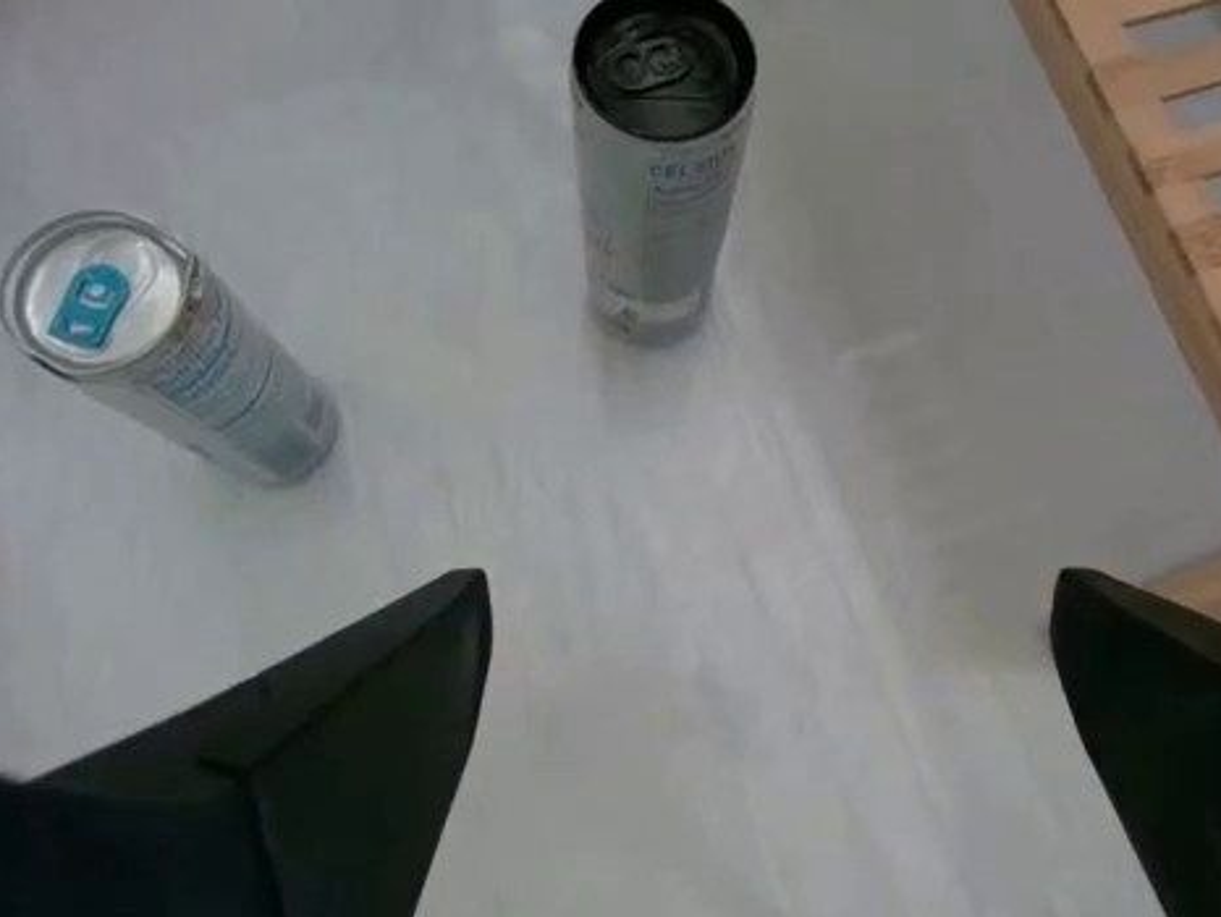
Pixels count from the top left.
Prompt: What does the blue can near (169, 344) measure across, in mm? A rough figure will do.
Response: Around 53mm, I'd say.

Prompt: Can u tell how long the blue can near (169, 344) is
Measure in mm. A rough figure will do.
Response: Probably 135mm.

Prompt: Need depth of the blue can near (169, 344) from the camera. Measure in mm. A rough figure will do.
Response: 246mm from the camera.

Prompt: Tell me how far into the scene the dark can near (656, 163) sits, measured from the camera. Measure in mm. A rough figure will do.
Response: It's 259mm away.

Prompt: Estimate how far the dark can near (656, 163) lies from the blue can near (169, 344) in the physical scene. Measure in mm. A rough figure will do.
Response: Just about 153mm.

